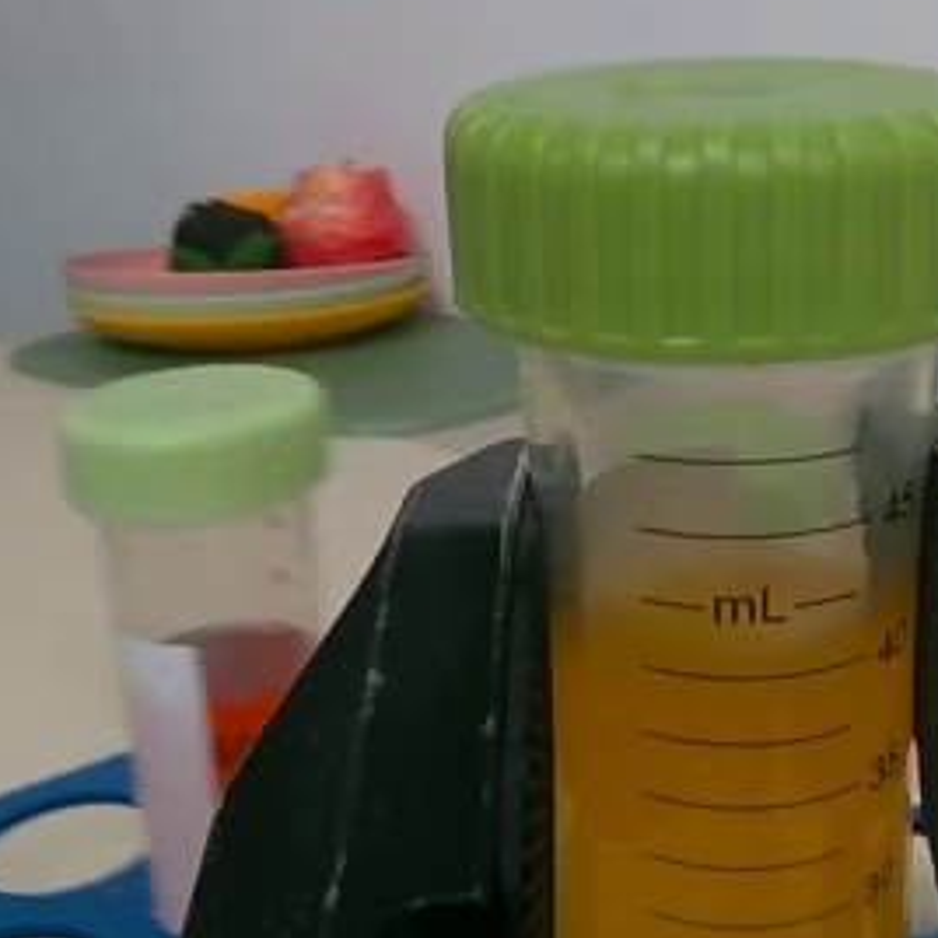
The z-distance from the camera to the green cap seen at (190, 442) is 7 inches.
